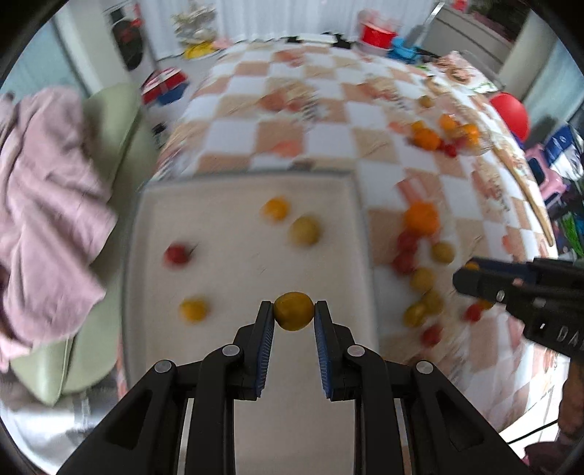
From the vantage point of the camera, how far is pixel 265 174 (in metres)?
0.194

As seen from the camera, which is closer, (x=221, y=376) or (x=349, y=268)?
(x=221, y=376)

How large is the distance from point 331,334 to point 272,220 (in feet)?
0.462

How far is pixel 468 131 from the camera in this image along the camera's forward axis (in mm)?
261

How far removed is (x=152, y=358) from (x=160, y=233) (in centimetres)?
12.3

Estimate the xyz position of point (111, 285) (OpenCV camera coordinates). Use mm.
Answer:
(-501, 98, 462)

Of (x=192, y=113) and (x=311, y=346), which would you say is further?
(x=192, y=113)

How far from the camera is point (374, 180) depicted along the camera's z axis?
0.241 m

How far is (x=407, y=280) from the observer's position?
0.206 m

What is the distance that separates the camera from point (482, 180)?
0.261 m

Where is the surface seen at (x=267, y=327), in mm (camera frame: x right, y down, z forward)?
(-12, 36, 99)

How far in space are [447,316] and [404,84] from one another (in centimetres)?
44.3

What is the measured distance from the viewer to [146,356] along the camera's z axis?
161 mm

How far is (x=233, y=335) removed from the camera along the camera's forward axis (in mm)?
176

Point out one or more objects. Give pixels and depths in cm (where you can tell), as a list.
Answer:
- yellow fruit (294,311): 11.2 cm
- orange fruit (276,208): 19.7 cm
- red tomato (177,254): 17.5 cm
- grey tray (139,219): 17.9 cm
- pink blanket (44,197)

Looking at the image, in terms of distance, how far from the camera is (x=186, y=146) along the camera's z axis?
24.0 centimetres

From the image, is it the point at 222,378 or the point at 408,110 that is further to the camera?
the point at 408,110

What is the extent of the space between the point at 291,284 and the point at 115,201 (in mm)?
610
